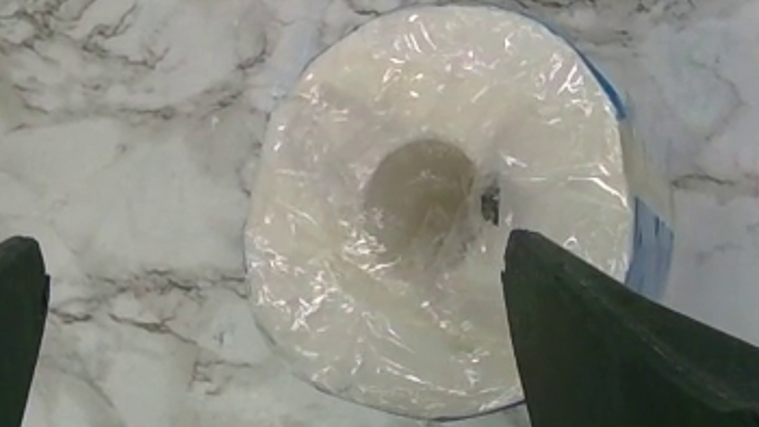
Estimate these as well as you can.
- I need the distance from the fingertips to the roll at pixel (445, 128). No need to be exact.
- Around 3 inches, I'd say.
